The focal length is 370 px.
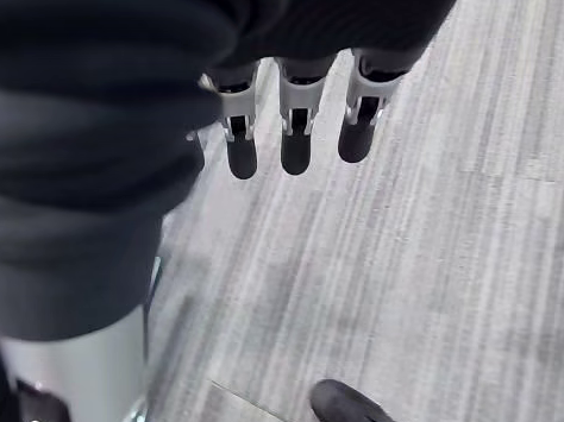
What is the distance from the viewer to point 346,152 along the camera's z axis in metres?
0.19

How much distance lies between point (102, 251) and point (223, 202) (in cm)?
64.7

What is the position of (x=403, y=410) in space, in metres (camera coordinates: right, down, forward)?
(0.153, 0.255, 0.495)

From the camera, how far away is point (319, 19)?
0.254 ft

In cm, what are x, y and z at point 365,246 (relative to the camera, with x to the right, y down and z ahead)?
(12.5, 5.5, 58.9)

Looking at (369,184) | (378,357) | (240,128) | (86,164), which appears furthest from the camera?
(369,184)

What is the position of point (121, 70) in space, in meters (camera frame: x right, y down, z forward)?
(-0.022, -0.019, 0.049)

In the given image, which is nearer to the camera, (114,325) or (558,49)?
(114,325)

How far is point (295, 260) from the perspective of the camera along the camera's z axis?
608mm

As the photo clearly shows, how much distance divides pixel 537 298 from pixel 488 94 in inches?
12.27

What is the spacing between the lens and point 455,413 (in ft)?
1.59

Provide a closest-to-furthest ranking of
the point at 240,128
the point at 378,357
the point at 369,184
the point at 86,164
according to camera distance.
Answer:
the point at 86,164 < the point at 240,128 < the point at 378,357 < the point at 369,184

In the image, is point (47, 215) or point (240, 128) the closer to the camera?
point (47, 215)

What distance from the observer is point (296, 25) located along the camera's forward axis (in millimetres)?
78

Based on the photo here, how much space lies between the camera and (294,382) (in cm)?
53.8

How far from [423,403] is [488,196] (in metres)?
0.30

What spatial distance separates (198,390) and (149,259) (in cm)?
57.7

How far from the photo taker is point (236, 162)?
0.19 meters

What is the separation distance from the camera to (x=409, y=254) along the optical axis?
1.871ft

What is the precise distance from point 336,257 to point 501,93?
13.84 inches

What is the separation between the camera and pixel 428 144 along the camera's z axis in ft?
2.06

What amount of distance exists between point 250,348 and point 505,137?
0.49 meters

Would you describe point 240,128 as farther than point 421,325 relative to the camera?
No
